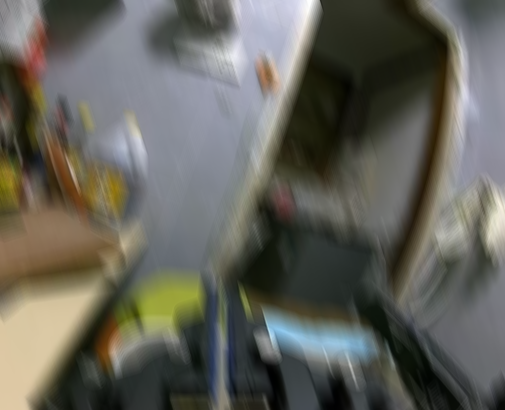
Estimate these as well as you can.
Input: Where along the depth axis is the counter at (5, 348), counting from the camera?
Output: Roughly 13.9 centimetres from the viewpoint.
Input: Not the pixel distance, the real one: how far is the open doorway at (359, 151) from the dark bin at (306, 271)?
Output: roughly 96.3 centimetres
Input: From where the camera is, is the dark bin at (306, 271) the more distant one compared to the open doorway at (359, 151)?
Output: no
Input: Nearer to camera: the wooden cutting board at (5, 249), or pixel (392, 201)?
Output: The wooden cutting board at (5, 249) is the nearer one.
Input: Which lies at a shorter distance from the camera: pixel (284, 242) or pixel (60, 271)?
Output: Pixel (60, 271) is the nearer one.
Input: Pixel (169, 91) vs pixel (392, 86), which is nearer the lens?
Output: Pixel (169, 91), it seems.
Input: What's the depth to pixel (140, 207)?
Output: That's 66.2 centimetres.
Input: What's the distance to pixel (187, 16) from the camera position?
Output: That's 58.7 centimetres.
